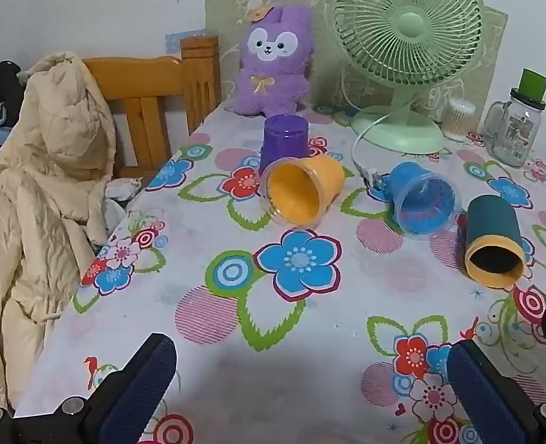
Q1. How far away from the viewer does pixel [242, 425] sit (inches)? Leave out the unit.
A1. 7.9

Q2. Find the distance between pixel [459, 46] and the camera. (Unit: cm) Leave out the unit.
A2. 34.7

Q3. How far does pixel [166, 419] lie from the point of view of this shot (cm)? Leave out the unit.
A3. 20.0

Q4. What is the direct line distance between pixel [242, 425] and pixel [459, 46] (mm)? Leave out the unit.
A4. 496

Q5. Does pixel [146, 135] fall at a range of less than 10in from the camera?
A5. No

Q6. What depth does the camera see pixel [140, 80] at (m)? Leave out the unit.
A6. 0.630

